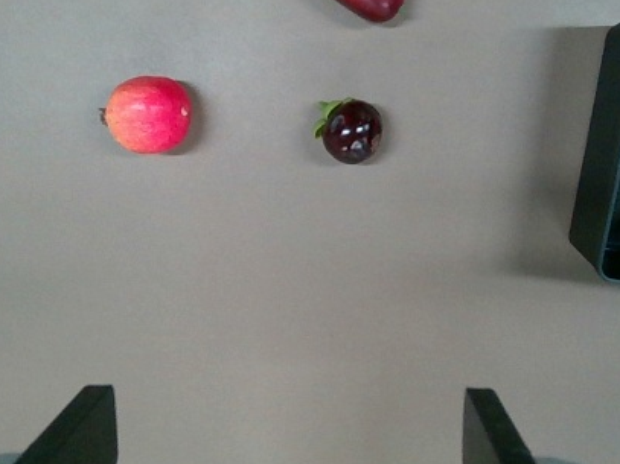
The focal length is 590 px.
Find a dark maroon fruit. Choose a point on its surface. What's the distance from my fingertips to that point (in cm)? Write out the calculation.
Where the fingertips would meet: at (289, 418), depth ~ 16.4 cm
Dark maroon fruit: at (349, 127), depth ~ 54.8 cm
Forward = object depth - fingertip depth = 54.8 - 16.4 = 38.4 cm
Right of the fingertips ~ 3.2 cm
Down from the fingertips ~ -12.5 cm
Straight-line distance = sqrt(forward**2 + right**2 + down**2) = sqrt(38.4**2 + 3.2**2 + (-12.5)**2) = 40.5 cm
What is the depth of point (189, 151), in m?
0.61
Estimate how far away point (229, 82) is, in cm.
60.1
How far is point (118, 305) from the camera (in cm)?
64.3
